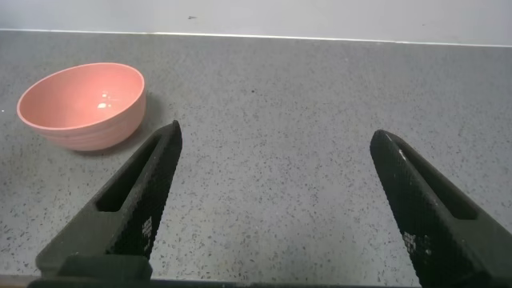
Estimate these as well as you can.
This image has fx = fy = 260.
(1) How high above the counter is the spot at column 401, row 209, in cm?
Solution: 18.1 centimetres
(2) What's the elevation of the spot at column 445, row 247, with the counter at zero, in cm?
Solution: 19.4 centimetres
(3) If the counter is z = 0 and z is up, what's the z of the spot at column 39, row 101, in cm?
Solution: 5.9 centimetres
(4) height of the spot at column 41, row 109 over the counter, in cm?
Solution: 5.2 centimetres
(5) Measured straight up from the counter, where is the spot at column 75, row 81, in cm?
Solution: 5.7 centimetres
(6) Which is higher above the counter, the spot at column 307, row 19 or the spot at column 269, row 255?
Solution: the spot at column 307, row 19
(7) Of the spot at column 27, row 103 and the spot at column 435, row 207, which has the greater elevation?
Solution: the spot at column 435, row 207
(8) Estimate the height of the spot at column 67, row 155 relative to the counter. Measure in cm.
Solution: 0.0 centimetres
